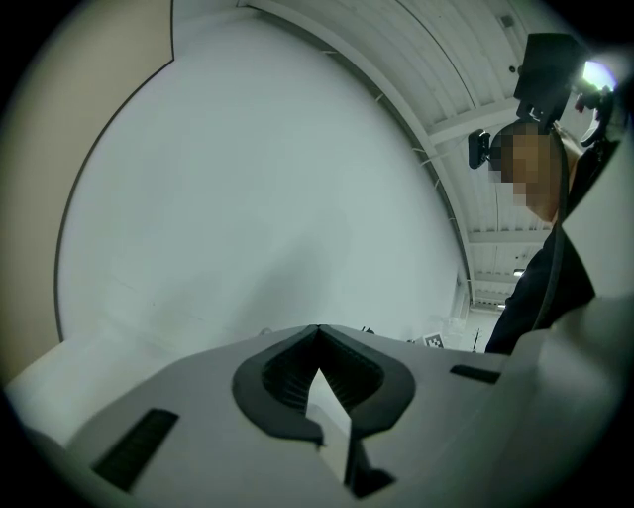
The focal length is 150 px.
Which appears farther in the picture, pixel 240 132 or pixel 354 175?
pixel 354 175

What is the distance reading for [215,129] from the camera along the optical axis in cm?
38.9

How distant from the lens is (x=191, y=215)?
14.89 inches

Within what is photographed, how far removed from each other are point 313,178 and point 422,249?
113.9 cm

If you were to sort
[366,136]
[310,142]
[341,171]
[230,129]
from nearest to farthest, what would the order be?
[230,129]
[310,142]
[341,171]
[366,136]

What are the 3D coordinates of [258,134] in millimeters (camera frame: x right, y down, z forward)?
(-231, -465, 474)

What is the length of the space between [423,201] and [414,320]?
1.103m

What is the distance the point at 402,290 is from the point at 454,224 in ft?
6.061

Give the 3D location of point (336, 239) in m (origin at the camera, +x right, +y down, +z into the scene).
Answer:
(0.084, -0.061, 0.660)

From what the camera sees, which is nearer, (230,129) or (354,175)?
(230,129)

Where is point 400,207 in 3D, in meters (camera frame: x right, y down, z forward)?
(0.595, -0.326, 0.971)

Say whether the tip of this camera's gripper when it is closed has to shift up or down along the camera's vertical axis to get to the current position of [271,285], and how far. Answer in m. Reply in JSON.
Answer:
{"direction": "down", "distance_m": 0.059}

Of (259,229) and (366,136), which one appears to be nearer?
(259,229)

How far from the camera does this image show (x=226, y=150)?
0.419 metres

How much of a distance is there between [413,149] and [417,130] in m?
0.219

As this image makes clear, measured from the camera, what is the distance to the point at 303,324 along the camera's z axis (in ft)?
1.865

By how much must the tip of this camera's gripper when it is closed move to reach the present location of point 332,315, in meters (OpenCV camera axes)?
(0.059, 0.223, 0.534)

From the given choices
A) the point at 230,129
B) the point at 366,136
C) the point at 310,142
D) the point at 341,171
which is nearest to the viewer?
the point at 230,129

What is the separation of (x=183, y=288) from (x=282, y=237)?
0.368 m

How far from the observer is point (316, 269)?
1.987 ft

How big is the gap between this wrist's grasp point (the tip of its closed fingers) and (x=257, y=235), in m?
0.449

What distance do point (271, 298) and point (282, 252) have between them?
168 mm

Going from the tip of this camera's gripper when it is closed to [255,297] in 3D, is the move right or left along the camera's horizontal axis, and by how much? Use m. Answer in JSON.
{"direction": "left", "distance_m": 0.220}

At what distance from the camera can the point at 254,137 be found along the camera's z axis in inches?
18.41

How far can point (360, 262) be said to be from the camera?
2.423 ft

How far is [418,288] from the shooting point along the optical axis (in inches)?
44.41

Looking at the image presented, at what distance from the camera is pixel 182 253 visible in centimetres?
36.6
